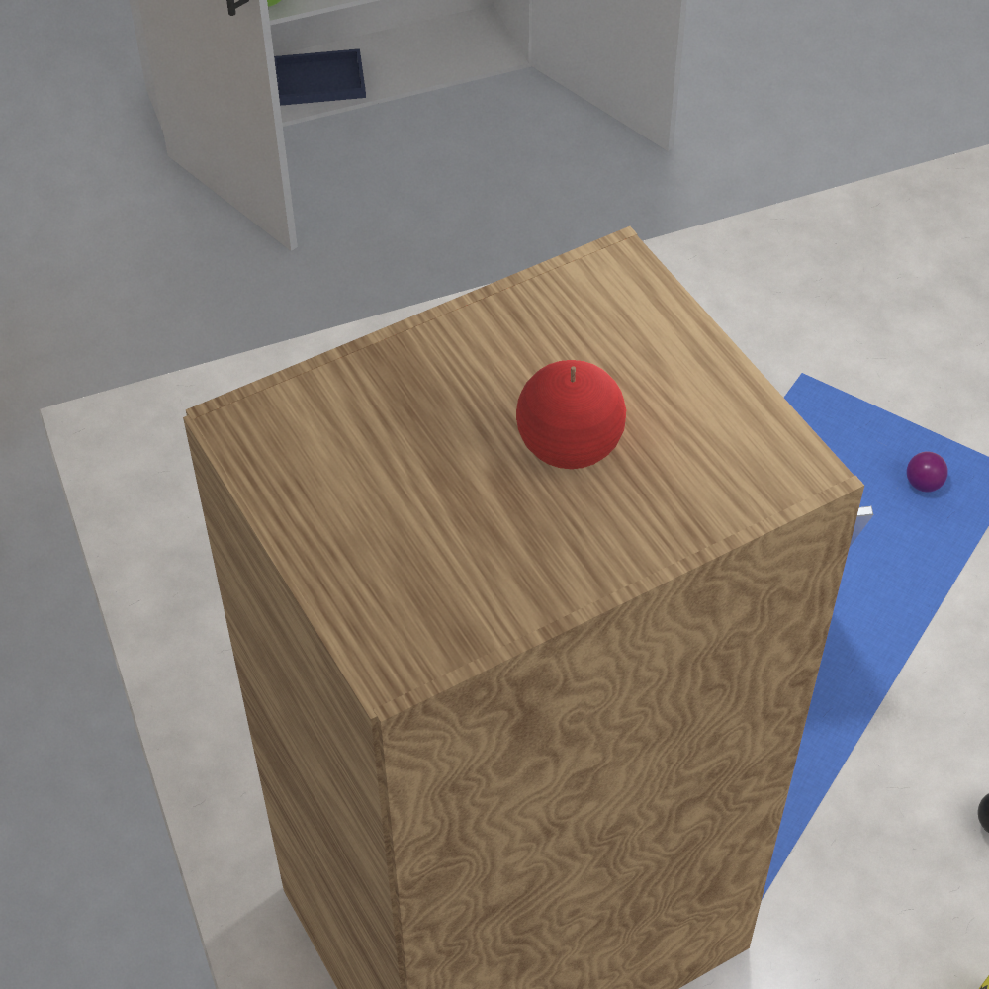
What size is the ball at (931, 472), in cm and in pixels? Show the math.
Actual size ≈ 3.9 cm
Edges: (906, 472), (947, 472)
Size in pixels = 947 - 906 = 41 px
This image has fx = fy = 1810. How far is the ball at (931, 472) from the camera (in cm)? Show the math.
Distance from the camera = focal length * actual size / size in pixels = 1810 * 3.9 / 41 = 172.2 cm
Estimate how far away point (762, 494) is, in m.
1.009
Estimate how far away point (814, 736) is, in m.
1.614
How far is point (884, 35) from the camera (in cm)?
338.1
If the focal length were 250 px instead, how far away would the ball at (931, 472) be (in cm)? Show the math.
Distance from the camera = focal length * actual size / size in pixels = 250 * 3.9 / 41 = 23.8 cm
